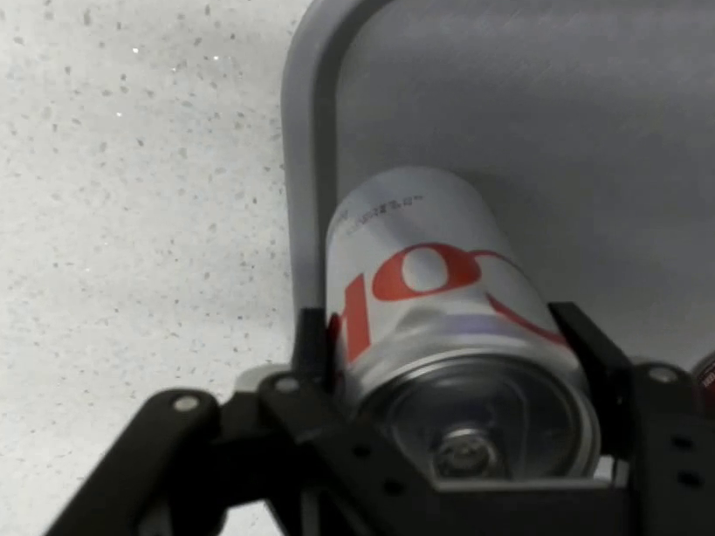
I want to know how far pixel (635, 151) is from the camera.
Approximately 26.4 cm.
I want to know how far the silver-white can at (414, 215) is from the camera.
Approximately 17.6 cm.
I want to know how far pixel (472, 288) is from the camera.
Approximately 14.4 cm.
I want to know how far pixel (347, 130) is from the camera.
Approximately 24.4 cm.
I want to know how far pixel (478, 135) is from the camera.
Approximately 25.2 cm.
